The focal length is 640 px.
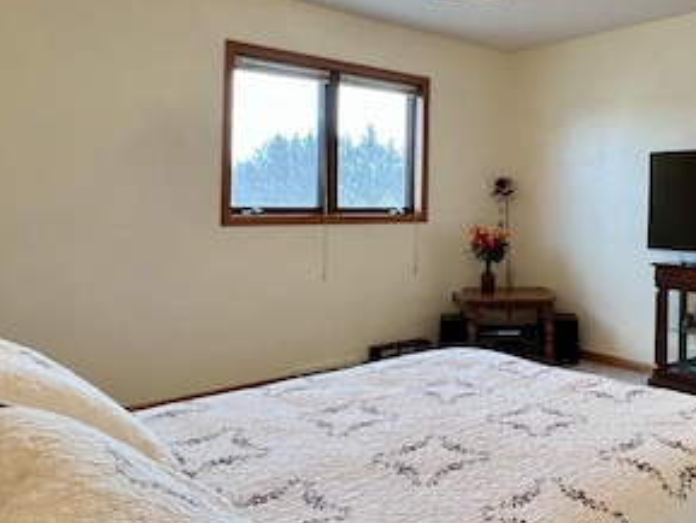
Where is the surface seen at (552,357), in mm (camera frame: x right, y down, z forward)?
(1522, 699, 4594)

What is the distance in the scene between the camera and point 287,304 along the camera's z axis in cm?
431

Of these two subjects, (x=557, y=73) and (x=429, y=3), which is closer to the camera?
(x=429, y=3)

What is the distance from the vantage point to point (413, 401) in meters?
2.04

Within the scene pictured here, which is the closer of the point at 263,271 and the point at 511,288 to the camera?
the point at 263,271

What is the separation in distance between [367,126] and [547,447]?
3347mm

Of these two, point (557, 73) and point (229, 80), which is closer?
point (229, 80)

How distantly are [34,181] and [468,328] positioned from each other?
8.76ft

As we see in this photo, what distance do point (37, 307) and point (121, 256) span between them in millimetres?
432

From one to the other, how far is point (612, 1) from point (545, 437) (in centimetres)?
307

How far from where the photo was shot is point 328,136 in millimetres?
4401

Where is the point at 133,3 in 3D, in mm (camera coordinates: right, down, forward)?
(-1105, -1415, 3685)

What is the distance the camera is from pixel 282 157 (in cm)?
431

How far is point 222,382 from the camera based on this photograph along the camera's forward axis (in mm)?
4142

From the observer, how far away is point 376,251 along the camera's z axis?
4.64m

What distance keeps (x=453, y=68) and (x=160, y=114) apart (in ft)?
7.18

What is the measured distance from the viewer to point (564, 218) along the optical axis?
479 centimetres

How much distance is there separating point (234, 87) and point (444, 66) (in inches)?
64.2

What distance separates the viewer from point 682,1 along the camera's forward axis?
3513 mm

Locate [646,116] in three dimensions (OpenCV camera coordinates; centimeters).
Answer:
(211, -102, 411)

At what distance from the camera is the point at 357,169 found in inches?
180
